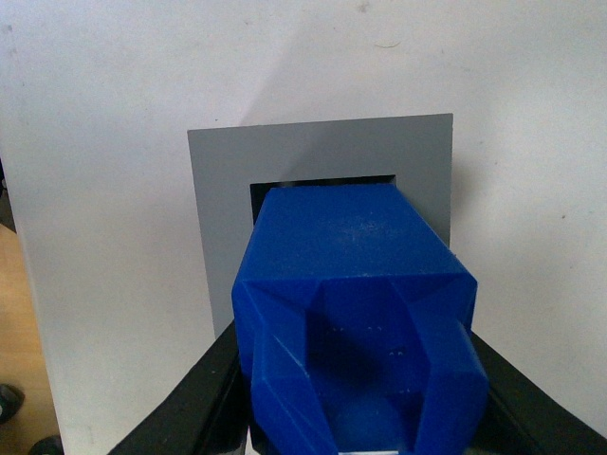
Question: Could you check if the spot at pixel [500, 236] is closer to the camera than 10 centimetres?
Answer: No.

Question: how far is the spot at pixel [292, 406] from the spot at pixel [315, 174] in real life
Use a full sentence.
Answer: From the spot at pixel [315, 174] to the spot at pixel [292, 406] it is 8 centimetres.

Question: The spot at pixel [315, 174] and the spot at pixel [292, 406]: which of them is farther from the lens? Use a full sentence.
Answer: From the camera's viewpoint, the farther of the spot at pixel [315, 174] and the spot at pixel [292, 406] is the spot at pixel [315, 174].

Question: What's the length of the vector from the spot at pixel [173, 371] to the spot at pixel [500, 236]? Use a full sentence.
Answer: The real-world distance between the spot at pixel [173, 371] and the spot at pixel [500, 236] is approximately 22 centimetres.

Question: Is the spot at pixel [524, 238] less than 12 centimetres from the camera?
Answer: No.

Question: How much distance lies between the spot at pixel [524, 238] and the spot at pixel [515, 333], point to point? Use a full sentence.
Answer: distance from the spot at pixel [524, 238] to the spot at pixel [515, 333] is roughly 6 centimetres

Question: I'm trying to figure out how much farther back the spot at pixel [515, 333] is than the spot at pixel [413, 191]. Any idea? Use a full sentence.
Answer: In this image, the spot at pixel [515, 333] is behind the spot at pixel [413, 191] by roughly 11 centimetres.

